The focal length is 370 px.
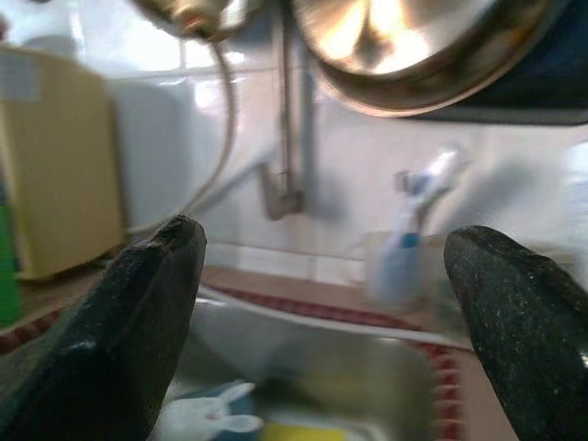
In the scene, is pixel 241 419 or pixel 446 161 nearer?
pixel 446 161

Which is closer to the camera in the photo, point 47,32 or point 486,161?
point 486,161

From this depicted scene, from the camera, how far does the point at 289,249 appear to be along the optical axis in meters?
0.514

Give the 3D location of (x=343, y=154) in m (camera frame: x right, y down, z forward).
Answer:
(0.061, -0.074, 0.460)

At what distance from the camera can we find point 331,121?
0.457 m

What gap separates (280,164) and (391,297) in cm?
21.7

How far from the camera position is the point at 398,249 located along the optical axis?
0.392 meters

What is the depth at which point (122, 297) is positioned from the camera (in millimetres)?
61

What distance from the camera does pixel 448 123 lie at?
41.2cm

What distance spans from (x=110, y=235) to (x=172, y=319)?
54.3 centimetres

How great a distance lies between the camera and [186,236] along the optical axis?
0.086 metres

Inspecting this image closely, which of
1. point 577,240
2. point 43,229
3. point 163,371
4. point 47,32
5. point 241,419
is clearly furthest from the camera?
point 47,32

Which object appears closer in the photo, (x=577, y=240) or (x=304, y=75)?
(x=577, y=240)

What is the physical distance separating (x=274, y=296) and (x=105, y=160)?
0.322 metres

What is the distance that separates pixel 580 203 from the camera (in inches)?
12.90

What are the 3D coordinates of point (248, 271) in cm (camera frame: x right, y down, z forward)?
(-6.7, 8.4, 54.1)

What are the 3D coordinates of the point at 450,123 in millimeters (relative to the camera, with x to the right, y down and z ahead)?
(175, -101, 411)

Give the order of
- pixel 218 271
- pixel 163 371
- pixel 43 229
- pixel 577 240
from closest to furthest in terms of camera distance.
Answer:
pixel 163 371 → pixel 577 240 → pixel 43 229 → pixel 218 271

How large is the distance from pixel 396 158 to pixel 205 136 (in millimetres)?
266

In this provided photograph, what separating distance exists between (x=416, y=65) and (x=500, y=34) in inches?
2.76

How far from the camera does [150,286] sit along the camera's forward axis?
0.213 ft

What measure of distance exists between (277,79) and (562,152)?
0.330 metres

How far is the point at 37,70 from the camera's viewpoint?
43.3 cm
